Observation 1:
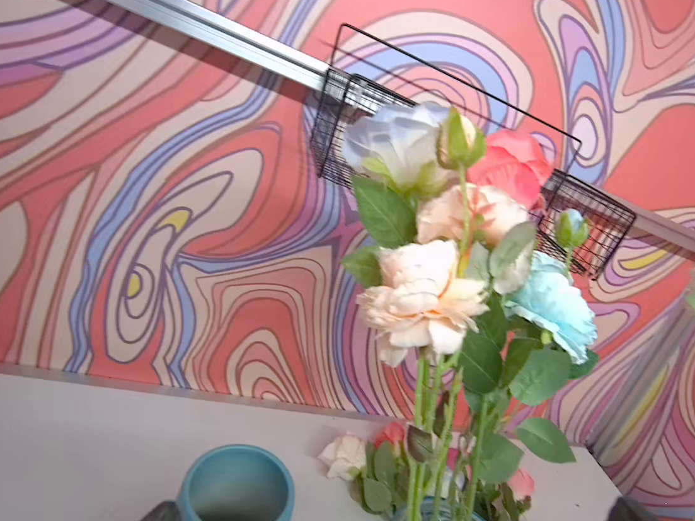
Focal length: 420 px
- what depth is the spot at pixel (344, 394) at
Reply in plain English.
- About 72.7 centimeters from the camera.
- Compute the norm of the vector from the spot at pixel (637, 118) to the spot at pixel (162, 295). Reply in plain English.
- About 75.5 centimeters, straight-line.
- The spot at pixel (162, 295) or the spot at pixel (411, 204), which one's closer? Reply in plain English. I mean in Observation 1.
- Pretty sure it's the spot at pixel (411, 204).
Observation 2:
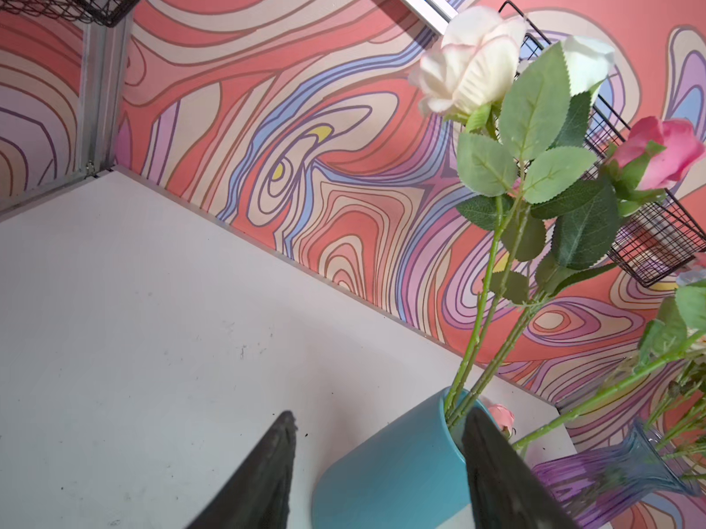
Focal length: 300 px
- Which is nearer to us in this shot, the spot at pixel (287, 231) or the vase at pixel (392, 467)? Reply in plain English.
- That's the vase at pixel (392, 467).
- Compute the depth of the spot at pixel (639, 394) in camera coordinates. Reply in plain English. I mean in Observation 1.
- 81.1 centimeters, roughly.
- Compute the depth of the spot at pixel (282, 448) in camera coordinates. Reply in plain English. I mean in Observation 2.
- Somewhere near 8.5 centimeters.
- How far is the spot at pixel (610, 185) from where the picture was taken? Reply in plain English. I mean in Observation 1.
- About 66.3 centimeters.
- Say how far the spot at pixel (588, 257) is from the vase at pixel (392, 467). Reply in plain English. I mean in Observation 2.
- Just about 22.9 centimeters.
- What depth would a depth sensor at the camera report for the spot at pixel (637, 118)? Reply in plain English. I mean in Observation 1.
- Close to 63.0 centimeters.
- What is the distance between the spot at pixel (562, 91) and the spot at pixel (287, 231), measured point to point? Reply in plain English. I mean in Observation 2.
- About 50.9 centimeters apart.
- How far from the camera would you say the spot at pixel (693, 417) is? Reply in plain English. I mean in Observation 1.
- Close to 70.8 centimeters.
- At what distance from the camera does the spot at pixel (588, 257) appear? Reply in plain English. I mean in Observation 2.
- The spot at pixel (588, 257) sits about 21.7 centimeters away.
